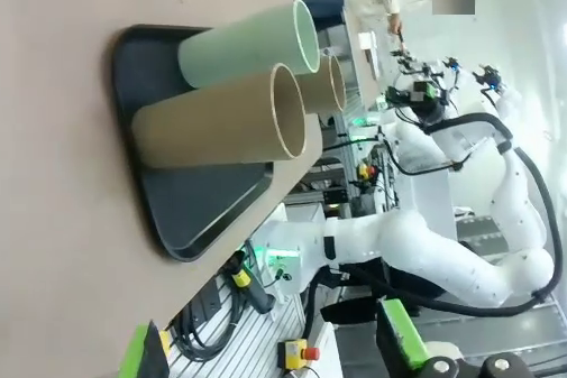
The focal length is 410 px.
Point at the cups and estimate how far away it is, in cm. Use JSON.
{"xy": [218, 120], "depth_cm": 33.3}
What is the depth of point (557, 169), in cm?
366.2
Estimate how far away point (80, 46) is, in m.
0.327
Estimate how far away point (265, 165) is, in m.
0.682
